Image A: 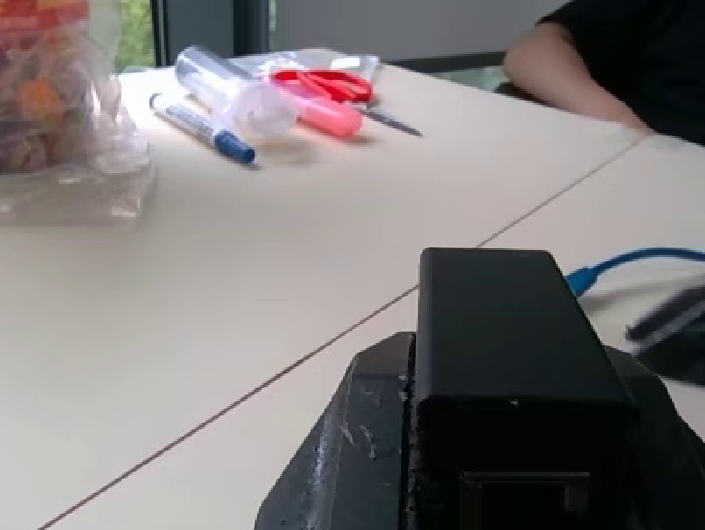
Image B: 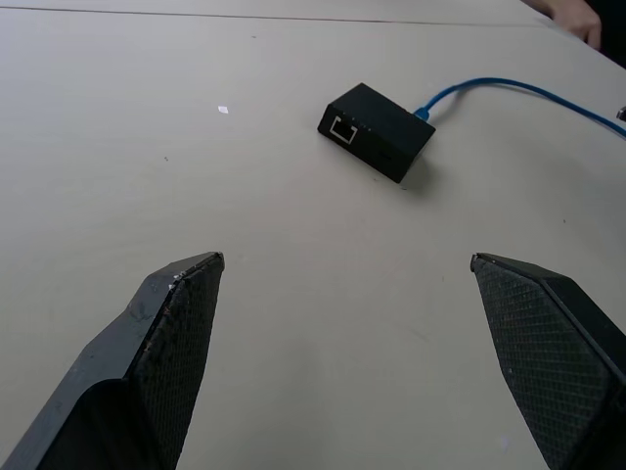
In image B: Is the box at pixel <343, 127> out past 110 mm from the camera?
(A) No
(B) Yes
B
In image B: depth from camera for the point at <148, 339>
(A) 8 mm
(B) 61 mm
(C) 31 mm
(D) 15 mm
B
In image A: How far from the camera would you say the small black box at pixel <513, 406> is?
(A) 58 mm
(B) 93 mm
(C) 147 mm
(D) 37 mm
A
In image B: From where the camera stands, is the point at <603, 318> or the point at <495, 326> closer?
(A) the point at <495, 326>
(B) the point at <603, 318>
B
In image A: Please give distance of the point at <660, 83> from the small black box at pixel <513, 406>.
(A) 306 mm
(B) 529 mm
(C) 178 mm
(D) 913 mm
D
